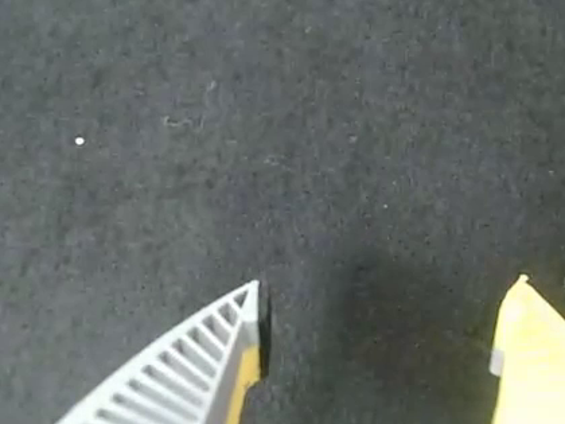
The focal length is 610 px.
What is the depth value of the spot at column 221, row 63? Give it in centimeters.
15.6
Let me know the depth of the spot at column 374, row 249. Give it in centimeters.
15.0
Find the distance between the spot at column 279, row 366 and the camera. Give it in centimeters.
15.0
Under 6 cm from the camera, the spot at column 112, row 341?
No
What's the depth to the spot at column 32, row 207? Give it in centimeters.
15.8
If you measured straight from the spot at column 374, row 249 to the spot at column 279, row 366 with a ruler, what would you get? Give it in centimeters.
3.7
